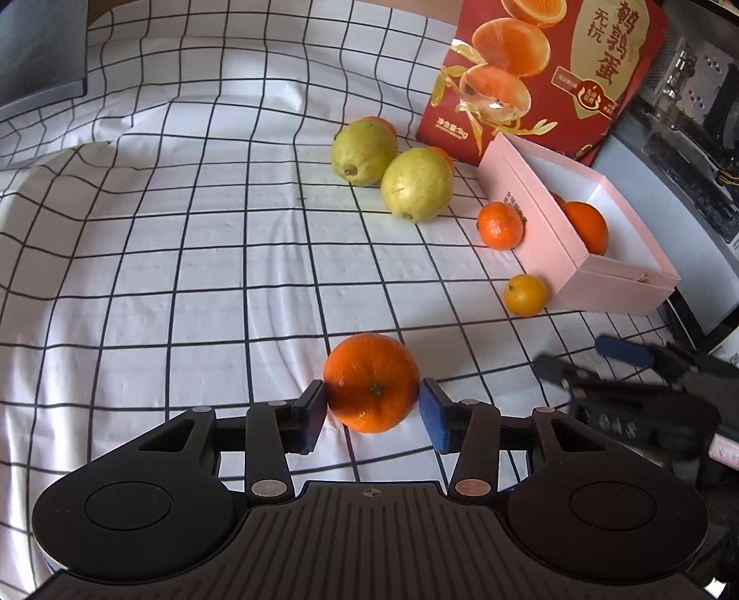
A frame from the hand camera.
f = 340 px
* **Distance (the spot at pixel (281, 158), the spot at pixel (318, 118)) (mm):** 64
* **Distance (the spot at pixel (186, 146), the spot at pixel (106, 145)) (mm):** 90
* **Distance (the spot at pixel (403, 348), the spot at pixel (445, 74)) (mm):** 349
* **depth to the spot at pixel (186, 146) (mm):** 281
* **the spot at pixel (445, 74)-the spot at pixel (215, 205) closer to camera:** spot at pixel (215, 205)
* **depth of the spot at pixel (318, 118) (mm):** 329
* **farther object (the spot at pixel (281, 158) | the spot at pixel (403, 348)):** spot at pixel (281, 158)
